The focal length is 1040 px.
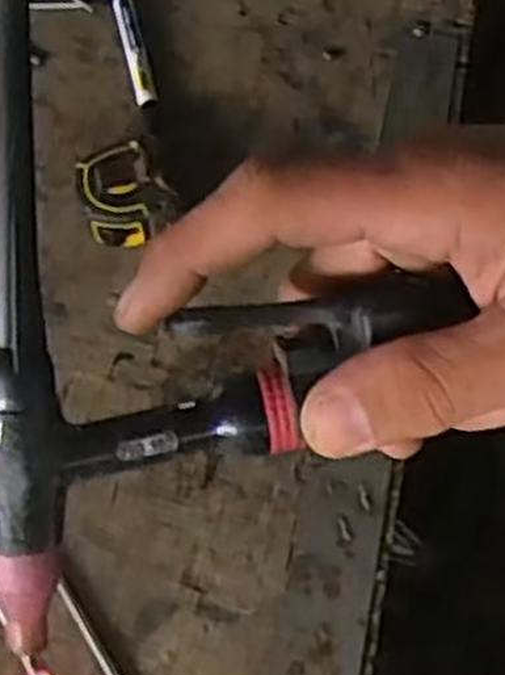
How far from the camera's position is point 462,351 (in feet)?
0.773

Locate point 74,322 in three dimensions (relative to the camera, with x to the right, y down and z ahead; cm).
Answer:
(-11.5, -1.1, 66.8)

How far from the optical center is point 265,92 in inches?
29.72

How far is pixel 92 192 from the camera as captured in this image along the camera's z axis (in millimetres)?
678

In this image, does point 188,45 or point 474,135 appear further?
point 188,45

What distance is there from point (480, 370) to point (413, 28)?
0.604m

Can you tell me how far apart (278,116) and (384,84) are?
0.272 feet

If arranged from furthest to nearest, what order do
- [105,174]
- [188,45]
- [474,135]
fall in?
[188,45], [105,174], [474,135]

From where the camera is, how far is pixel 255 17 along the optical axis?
79.1cm

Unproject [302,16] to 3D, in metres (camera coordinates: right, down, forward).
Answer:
(0.039, -0.250, 0.787)

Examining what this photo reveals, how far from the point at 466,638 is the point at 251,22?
756 millimetres

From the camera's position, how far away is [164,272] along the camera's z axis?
0.243 m

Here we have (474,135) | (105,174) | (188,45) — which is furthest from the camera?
(188,45)

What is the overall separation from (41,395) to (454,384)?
0.098 m

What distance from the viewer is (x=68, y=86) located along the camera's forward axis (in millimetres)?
765

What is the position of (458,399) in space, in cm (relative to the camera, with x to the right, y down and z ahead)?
(4.6, 1.4, 23.6)

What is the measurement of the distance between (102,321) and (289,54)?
0.258 m

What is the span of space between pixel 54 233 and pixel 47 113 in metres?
0.108

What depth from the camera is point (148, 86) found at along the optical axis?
2.452ft

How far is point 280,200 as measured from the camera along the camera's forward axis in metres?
0.232

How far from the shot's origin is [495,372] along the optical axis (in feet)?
0.763
